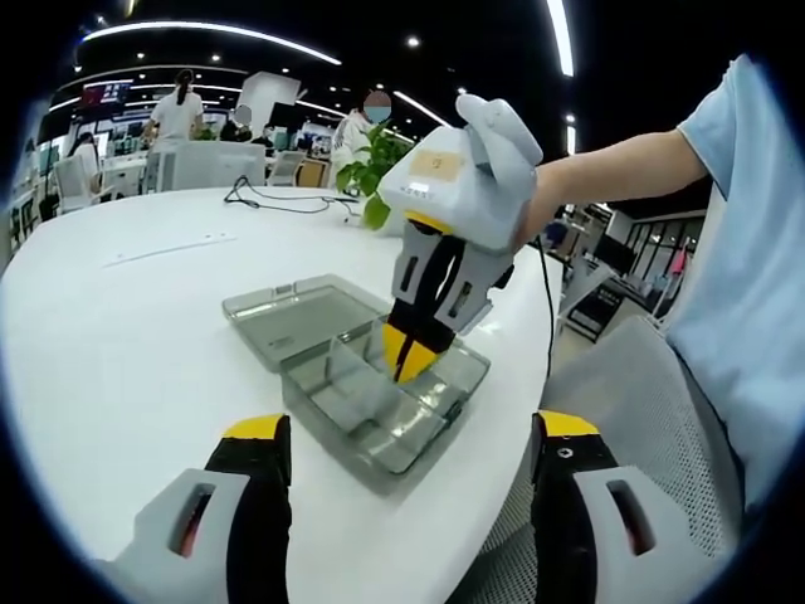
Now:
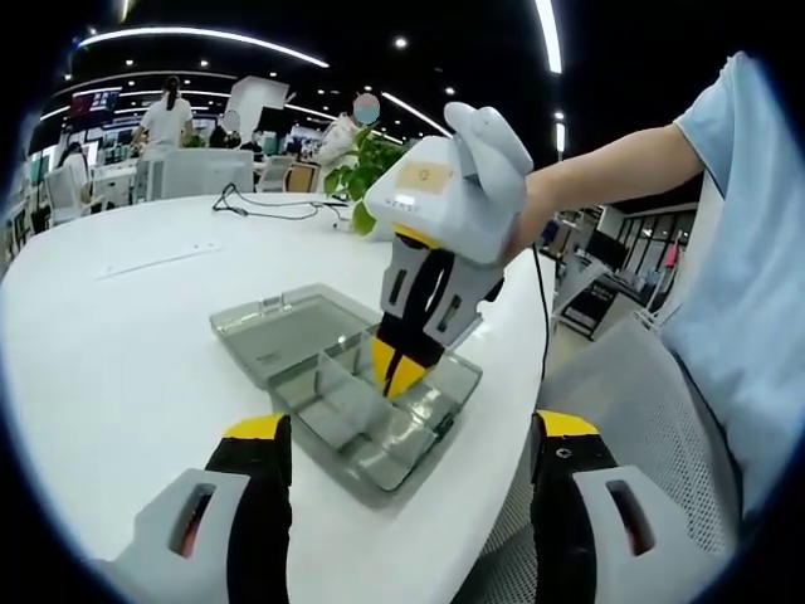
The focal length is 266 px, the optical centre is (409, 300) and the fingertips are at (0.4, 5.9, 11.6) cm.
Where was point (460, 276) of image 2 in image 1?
[471, 262]
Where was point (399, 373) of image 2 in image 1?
[410, 358]
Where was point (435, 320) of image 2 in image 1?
[446, 306]
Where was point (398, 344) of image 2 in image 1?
[409, 329]
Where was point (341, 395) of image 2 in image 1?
[351, 382]
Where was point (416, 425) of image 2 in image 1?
[425, 413]
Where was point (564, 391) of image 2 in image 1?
[566, 391]
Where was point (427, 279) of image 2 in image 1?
[438, 266]
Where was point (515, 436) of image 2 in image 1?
[520, 428]
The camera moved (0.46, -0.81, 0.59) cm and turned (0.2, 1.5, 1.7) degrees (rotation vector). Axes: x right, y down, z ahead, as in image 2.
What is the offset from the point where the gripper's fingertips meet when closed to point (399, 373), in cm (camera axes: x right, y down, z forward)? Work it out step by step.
In image 1: (410, 358)
Lens distortion: small
Without the rotation = (410, 358) rotated by (-0.2, -1.5, -1.7) degrees = (405, 359)
Parallax in y = 359 - 373 = -14 px
Pixels from centre = 359 - 300 = 59 px
Depth = (focal length * move down - pixels from centre * move ahead) / parallax = (266 * (-0.81) - 59 * 0.59) / (-14) = (-215.46 - 34.81) / (-14) = -250.27 / (-14) = 17.9 cm
Right of the camera = (x - centre x) * depth / focal length = (399 - 409) * 17.9 / 266 = -0.7 cm
Down from the camera = (y - centre y) * depth / focal length = (373 - 300) * 17.9 / 266 = 4.9 cm
Offset = (right, down, depth) - fingertips = (-0.7, 4.9, 17.9) - (0.4, 5.9, 11.6) = (-1.1, -1.0, 6.3) cm
Between the fingers? no
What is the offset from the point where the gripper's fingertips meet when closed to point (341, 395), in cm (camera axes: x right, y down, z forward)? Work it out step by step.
In image 1: (351, 382)
Lens distortion: too large to triangulate
Depth by eye: about 20.6 cm
Right of the camera: about -5.6 cm
Down from the camera: about 7.9 cm
Offset = (right, down, depth) - fingertips = (-5.6, 7.9, 20.6) - (0.4, 5.9, 11.6) = (-6.0, 2.0, 9.0) cm
Between the fingers? no
